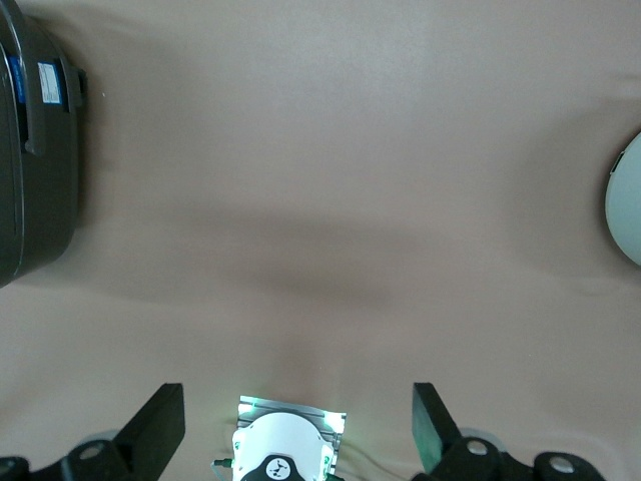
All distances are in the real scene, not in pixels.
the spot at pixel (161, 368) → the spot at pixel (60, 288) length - 21.7 centimeters
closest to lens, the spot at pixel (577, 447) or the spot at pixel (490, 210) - The spot at pixel (490, 210)
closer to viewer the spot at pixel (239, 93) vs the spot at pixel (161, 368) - The spot at pixel (239, 93)
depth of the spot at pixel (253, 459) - 63.1 centimeters
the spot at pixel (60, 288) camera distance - 64.7 centimeters
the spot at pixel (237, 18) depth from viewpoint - 51.3 centimeters
